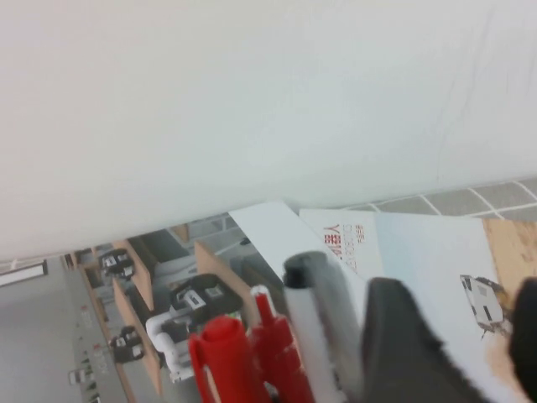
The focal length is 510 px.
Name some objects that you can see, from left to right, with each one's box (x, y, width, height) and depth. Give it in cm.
red marker: [189, 316, 82, 87], 14.2 cm
red marker: [251, 285, 64, 118], 15.9 cm
white marker: [284, 259, 58, 144], 15.5 cm
white paper booklet: [300, 209, 237, 194], 35.5 cm

